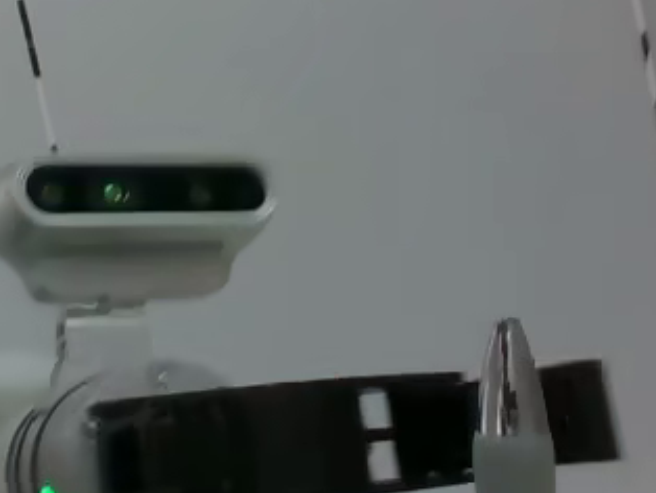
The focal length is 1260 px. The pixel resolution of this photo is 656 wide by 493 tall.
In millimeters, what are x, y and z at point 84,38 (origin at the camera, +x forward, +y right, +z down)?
(797, -155, -133)

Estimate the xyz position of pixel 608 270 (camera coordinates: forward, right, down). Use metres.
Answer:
(0.884, 0.190, 0.016)

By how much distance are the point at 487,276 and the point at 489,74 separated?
13.6 centimetres

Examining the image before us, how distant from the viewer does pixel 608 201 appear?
0.883m

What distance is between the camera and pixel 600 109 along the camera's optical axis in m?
0.880

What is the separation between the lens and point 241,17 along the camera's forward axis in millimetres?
821

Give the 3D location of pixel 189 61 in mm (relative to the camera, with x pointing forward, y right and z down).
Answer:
(814, -90, -120)

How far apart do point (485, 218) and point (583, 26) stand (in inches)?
5.78

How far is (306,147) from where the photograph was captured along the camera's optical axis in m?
0.834

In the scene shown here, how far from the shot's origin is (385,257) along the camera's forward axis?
0.848 meters

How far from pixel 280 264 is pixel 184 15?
0.174 metres

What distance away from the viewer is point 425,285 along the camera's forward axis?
0.855 m

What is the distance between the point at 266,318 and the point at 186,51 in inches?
7.18

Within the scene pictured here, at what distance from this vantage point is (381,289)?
848 millimetres

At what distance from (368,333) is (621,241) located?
7.33 inches

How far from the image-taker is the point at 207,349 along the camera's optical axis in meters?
0.820

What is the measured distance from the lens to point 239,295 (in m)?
0.824

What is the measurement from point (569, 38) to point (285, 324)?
27.4cm
